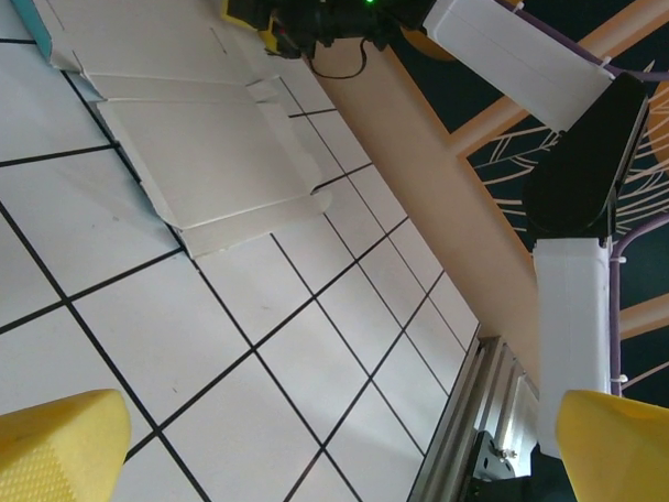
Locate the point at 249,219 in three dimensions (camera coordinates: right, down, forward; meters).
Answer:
(-0.083, -0.030, 0.424)

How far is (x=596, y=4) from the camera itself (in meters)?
0.528

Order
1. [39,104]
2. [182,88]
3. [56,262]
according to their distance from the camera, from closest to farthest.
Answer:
1. [56,262]
2. [39,104]
3. [182,88]

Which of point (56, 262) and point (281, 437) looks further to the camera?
point (281, 437)

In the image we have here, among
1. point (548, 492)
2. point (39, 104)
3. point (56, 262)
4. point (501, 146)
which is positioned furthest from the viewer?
point (501, 146)

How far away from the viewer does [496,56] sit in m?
0.387

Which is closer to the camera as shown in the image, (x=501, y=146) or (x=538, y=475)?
(x=538, y=475)

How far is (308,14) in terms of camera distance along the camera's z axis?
486 mm

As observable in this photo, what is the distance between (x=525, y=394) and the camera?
0.675 meters

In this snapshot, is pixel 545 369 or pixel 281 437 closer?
pixel 281 437

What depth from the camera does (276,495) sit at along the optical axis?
31.0 centimetres

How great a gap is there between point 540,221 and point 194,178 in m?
0.305

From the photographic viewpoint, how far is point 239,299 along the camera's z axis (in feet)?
1.213

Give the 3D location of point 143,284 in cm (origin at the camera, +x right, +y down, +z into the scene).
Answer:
(-13.8, 2.4, 31.4)

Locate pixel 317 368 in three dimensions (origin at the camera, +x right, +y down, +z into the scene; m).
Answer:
(-0.015, 0.107, 0.396)

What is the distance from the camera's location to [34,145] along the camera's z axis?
30.4 cm

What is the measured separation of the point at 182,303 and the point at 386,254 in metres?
0.311

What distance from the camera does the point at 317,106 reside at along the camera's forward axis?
0.633 meters

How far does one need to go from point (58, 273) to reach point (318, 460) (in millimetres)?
237

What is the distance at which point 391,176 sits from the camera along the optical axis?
697mm

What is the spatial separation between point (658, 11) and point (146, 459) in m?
0.681

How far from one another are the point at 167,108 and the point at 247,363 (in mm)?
253

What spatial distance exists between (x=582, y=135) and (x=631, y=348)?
428 mm
